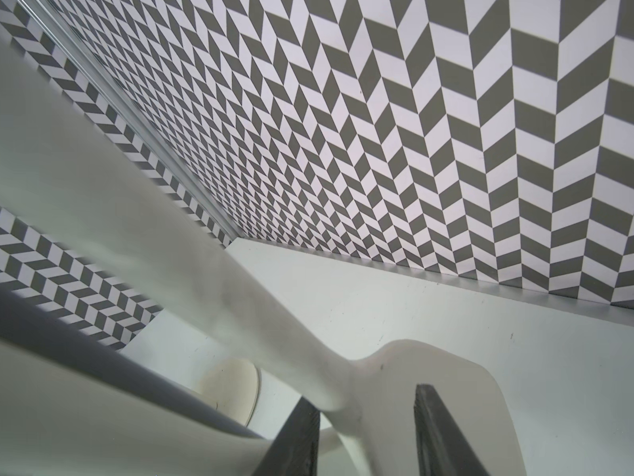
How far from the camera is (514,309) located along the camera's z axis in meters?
0.259

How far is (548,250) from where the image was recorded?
235mm

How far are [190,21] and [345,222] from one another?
30.0 centimetres

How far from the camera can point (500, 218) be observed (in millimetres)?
247

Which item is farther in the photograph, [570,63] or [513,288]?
[513,288]

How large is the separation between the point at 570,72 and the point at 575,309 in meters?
0.208

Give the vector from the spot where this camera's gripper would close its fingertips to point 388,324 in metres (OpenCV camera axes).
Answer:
(0.077, 0.047, 0.230)

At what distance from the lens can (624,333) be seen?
0.203 m

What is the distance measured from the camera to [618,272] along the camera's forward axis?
0.207 m

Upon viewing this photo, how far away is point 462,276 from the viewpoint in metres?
0.328

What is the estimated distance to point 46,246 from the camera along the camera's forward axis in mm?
577

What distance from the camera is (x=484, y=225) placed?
261 mm

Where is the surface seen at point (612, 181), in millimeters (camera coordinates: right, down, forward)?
(212, -38, 172)

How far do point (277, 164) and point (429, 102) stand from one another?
26.4 centimetres

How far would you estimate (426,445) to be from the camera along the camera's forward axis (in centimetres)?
7.3

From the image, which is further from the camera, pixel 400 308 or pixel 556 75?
pixel 400 308

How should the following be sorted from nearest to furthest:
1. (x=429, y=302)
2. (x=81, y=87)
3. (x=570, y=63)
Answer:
1. (x=570, y=63)
2. (x=429, y=302)
3. (x=81, y=87)

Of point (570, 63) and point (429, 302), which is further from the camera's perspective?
point (429, 302)

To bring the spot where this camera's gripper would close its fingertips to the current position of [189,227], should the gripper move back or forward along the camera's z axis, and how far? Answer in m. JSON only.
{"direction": "back", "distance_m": 0.029}

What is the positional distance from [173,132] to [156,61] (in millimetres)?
161

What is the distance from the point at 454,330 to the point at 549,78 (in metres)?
0.223

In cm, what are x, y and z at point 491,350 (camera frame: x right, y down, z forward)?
(17.4, 10.4, 24.5)

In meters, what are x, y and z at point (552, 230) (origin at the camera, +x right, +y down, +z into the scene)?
(0.215, -0.006, 0.223)

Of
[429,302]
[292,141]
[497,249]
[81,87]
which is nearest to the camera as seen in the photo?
[497,249]

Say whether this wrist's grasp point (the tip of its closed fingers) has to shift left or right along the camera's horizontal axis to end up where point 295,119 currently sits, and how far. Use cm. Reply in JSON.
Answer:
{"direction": "left", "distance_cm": 3.9}

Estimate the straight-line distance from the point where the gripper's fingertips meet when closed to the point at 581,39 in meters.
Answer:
0.211

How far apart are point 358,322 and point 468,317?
13.3 cm
